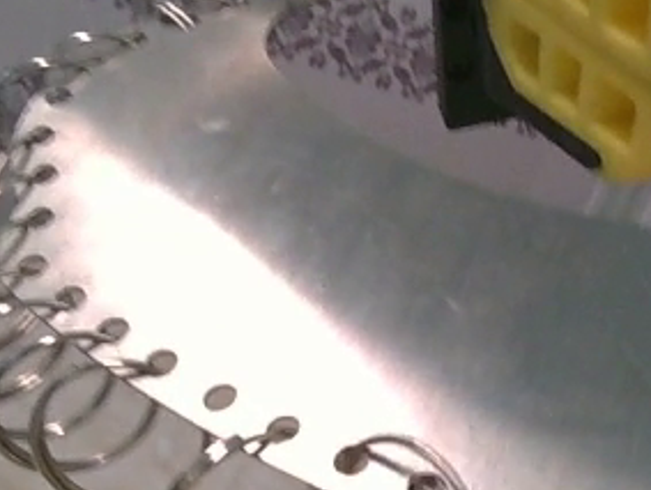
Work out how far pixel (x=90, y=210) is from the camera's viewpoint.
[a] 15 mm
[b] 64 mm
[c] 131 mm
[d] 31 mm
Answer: c
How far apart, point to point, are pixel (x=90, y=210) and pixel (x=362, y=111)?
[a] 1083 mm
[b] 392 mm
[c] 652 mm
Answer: c
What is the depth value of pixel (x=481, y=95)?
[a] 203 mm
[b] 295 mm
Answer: a
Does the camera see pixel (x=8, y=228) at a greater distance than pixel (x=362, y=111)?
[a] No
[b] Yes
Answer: a
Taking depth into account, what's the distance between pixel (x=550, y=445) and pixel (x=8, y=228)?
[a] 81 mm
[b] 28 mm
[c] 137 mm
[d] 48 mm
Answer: a
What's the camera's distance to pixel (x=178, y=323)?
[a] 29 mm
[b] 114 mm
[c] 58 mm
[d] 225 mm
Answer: b
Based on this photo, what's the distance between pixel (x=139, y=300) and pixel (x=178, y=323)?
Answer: 7 mm
